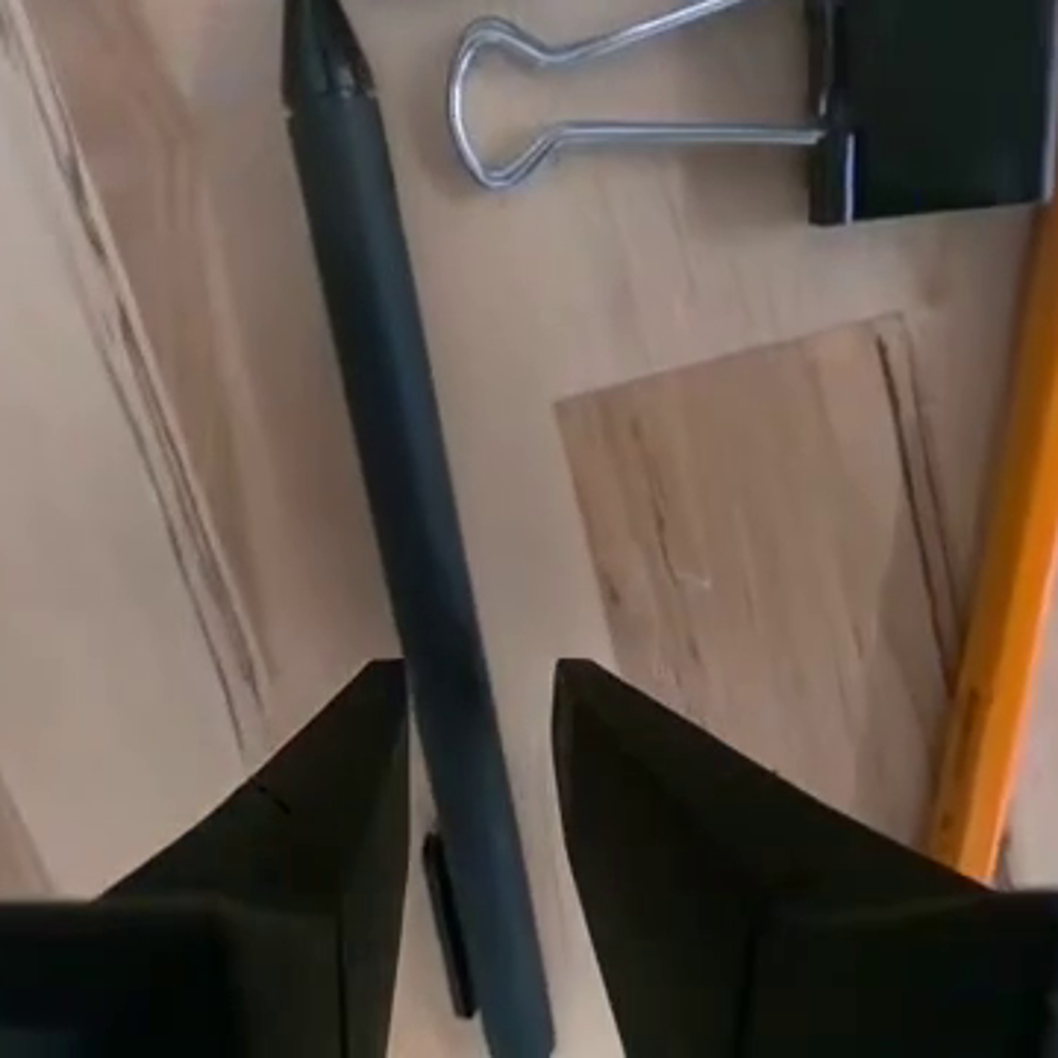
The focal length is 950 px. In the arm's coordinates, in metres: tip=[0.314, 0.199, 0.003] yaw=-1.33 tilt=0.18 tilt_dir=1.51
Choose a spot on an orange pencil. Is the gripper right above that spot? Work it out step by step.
Orange pencil: pixel (1050, 442)
Going straight down, the gripper lands at: (497, 681)
Offset right in the picture ≈ 0.057 m
Offset up in the picture ≈ 0.029 m
Picture right, in the arm's axes = (cos(yaw), sin(yaw)) = (cos(-1.33), sin(-1.33)) = (0.238, -0.971)
Picture up, in the arm's axes = (-sin(yaw), cos(yaw)) = (0.971, 0.238)
Move = offset right × picture right + offset up × picture up = 0.057 × (0.238, -0.971) + 0.029 × (0.971, 0.238) = (0.042, -0.048) m
Goal = tip + move = (0.314, 0.199) + (0.042, -0.048) = (0.356, 0.151) m
Distance to move = √(0.042² + (-0.048)²) = 0.064 m
Lined up (within 0.02 m)? 0.064 ≥ 0.02, so no
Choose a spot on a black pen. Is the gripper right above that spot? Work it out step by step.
Black pen: pixel (392, 412)
Going straight down, the gripper lands at: (497, 681)
Offset right in the picture ≈ -0.013 m
Offset up in the picture ≈ 0.031 m
Picture right, in the arm's axes = (cos(yaw), sin(yaw)) = (cos(-1.33), sin(-1.33)) = (0.238, -0.971)
Picture up, in the arm's axes = (-sin(yaw), cos(yaw)) = (0.971, 0.238)
Move = offset right × picture right + offset up × picture up = -0.013 × (0.238, -0.971) + 0.031 × (0.971, 0.238) = (0.027, 0.020) m
Goal = tip + move = (0.314, 0.199) + (0.027, 0.020) = (0.341, 0.219) m
Distance to move = √(0.027² + 0.020²) = 0.034 m
Lined up (within 0.02 m)? 0.034 ≥ 0.02, so no
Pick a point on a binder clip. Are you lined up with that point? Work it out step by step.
Binder clip: pixel (918, 107)
Going straight down, the gripper lands at: (497, 681)
Offset right in the picture ≈ 0.038 m
Offset up in the picture ≈ 0.062 m
Picture right, in the arm's axes = (cos(yaw), sin(yaw)) = (cos(-1.33), sin(-1.33)) = (0.238, -0.971)
Picture up, in the arm's axes = (-sin(yaw), cos(yaw)) = (0.971, 0.238)
Move = offset right × picture right + offset up × picture up = 0.038 × (0.238, -0.971) + 0.062 × (0.971, 0.238) = (0.069, -0.022) m
Goal = tip + move = (0.314, 0.199) + (0.069, -0.022) = (0.383, 0.177) m
Distance to move = √(0.069² + (-0.022)²) = 0.072 m
Lined up (within 0.02 m)? 0.072 ≥ 0.02, so no
